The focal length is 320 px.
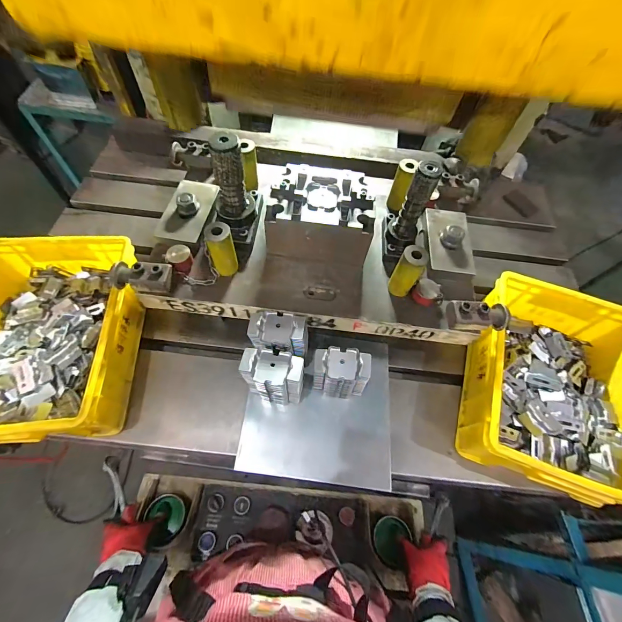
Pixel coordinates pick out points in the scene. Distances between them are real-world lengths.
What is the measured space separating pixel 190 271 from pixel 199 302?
61 millimetres

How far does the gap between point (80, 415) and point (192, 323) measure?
0.249m

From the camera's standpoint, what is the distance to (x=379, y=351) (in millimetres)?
663

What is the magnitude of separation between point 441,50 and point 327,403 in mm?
568

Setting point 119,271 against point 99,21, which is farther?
point 119,271

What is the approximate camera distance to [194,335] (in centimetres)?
66.1

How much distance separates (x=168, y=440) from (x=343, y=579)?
343 millimetres

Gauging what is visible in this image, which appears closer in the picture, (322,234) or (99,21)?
(99,21)

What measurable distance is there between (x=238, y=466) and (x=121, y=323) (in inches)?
12.83

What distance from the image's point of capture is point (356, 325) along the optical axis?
0.569 meters

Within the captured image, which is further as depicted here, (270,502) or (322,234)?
(270,502)

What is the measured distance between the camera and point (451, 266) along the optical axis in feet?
1.928

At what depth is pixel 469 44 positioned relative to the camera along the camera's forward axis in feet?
0.387

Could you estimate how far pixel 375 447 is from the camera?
0.577 m

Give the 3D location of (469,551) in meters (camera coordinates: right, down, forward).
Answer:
(0.602, 0.913, 1.241)

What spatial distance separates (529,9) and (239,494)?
75.1cm

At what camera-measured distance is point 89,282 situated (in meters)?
0.633

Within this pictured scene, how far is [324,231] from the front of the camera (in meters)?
0.537

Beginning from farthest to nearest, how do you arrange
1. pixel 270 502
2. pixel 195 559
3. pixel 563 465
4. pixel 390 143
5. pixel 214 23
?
pixel 390 143 > pixel 270 502 > pixel 195 559 > pixel 563 465 > pixel 214 23

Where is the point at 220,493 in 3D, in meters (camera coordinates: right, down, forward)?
(-0.177, 0.358, 0.643)

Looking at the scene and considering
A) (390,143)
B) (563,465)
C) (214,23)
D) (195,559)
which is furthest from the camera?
(390,143)

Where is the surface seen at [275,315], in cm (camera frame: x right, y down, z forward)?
(-5.8, 0.7, 53.2)

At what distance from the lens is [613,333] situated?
0.628 m
